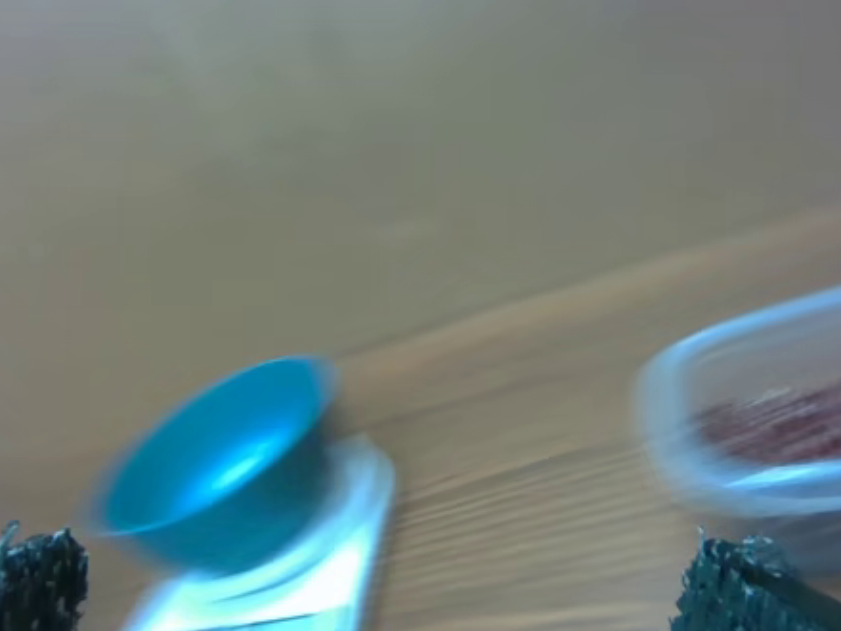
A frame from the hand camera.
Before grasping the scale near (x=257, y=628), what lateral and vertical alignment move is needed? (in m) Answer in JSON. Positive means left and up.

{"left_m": 0.077, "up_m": -0.222}

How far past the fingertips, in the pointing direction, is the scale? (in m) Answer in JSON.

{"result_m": 0.179}

